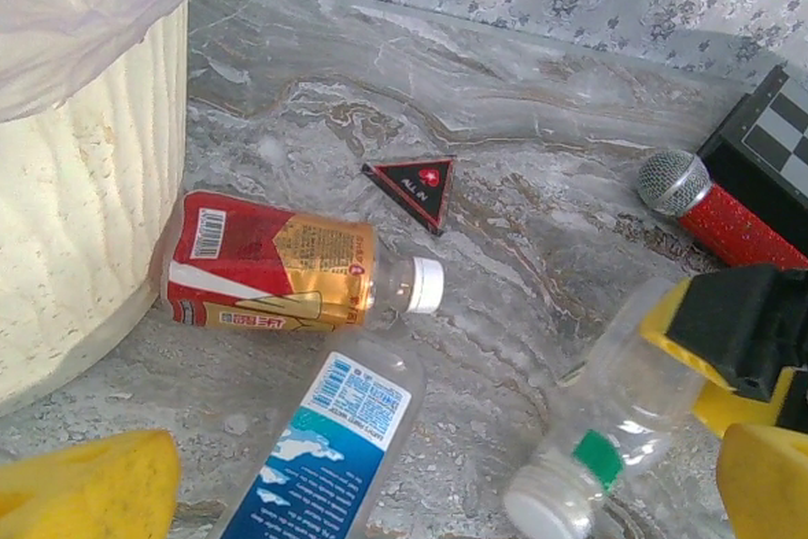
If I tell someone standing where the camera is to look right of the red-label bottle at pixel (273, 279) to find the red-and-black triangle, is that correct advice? yes
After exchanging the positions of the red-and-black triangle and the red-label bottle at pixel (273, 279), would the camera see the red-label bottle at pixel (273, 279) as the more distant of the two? yes
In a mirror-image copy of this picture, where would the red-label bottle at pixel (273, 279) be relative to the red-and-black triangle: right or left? right
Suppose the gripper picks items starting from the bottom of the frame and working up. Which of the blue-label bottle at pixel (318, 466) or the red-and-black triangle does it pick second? the red-and-black triangle
